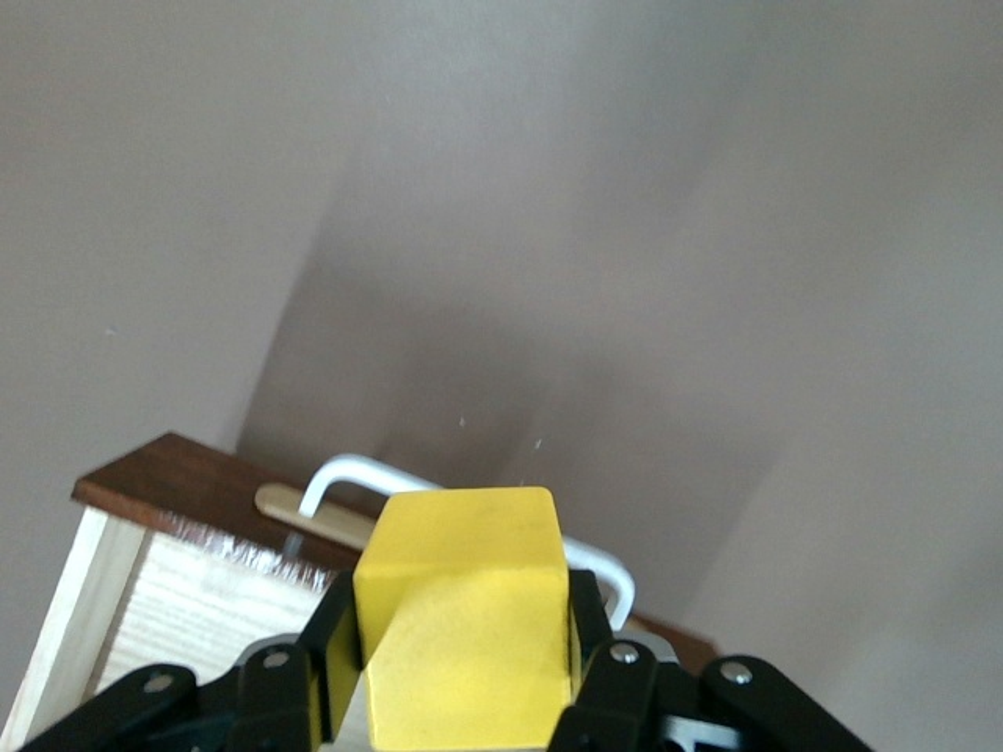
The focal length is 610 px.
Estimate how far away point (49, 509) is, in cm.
41.9
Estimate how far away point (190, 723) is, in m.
0.103
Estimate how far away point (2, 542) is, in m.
0.423
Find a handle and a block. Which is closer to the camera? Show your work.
Handle: pixel (369, 472), depth ≈ 27.5 cm
Block: pixel (463, 602), depth ≈ 13.5 cm
Comparison: 13.5 < 27.5
Answer: block
